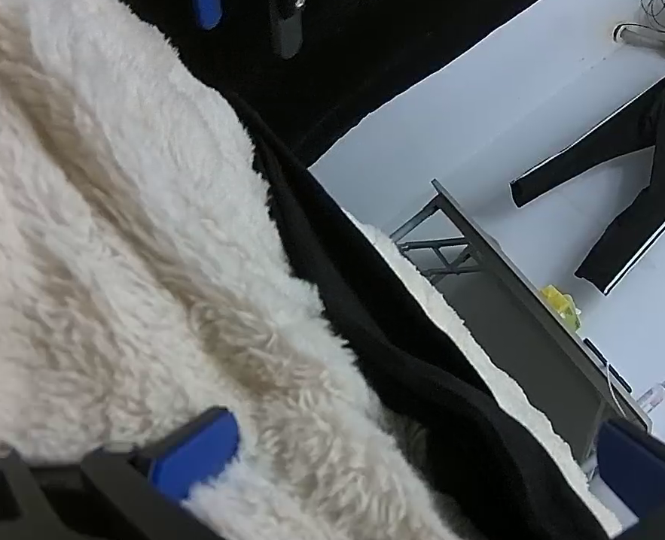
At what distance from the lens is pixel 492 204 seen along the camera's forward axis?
215.5cm

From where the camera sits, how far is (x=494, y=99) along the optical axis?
220.1cm

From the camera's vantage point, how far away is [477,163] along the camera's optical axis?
7.495 ft

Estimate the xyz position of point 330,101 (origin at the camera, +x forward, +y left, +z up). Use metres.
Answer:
(1.762, 0.016, 0.544)

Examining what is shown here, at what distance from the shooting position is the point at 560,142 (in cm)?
213.4

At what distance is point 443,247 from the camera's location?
2.016 m

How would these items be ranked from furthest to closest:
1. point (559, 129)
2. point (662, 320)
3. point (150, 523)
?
point (559, 129) → point (662, 320) → point (150, 523)

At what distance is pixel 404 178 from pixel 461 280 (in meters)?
0.527

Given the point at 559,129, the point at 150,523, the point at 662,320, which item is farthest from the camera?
the point at 559,129

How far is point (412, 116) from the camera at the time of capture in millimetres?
2108

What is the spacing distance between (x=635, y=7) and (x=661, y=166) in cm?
91.7

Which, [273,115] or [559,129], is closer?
[273,115]

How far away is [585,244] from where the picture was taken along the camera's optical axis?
1.881 meters

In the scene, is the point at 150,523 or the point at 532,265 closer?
the point at 150,523

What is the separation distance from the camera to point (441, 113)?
7.053 feet

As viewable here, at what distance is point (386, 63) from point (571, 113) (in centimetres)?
94.6

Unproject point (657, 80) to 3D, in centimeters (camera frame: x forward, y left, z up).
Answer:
(202.3, -136.4, 83.8)

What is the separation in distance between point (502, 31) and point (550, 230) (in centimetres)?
80.3

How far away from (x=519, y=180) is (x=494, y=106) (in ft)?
1.355

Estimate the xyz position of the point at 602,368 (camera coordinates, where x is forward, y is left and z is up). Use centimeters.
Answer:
(125.2, -65.9, -24.3)

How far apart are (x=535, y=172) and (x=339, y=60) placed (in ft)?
2.840

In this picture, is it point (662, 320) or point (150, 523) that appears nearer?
point (150, 523)

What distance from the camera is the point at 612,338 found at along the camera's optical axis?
65.74 inches
